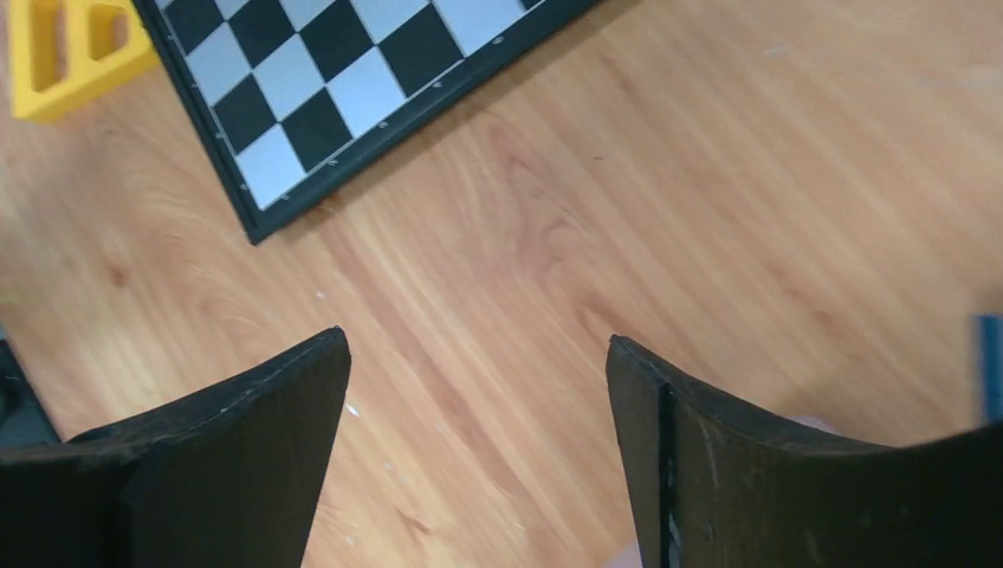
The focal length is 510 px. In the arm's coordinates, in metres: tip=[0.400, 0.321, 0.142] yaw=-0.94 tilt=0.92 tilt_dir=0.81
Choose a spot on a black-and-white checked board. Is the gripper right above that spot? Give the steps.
Black-and-white checked board: pixel (311, 77)
Going straight down, the gripper lands at: (541, 319)
Error right in the image ≈ -0.122 m
Error up in the image ≈ 0.133 m
Image right, in the arm's axes = (cos(yaw), sin(yaw)) = (cos(-0.94), sin(-0.94)) = (0.590, -0.808)
Image up, in the arm's axes = (-sin(yaw), cos(yaw)) = (0.808, 0.590)
Move = error right × image right + error up × image up = -0.122 × (0.590, -0.808) + 0.133 × (0.808, 0.590) = (0.035, 0.177) m
Goal = tip + move = (0.400, 0.321) + (0.035, 0.177) = (0.435, 0.498) m
Length of the move = √(0.035² + 0.177²) = 0.180 m
Lined up (within 0.02 m)? 0.180 ≥ 0.02, so no
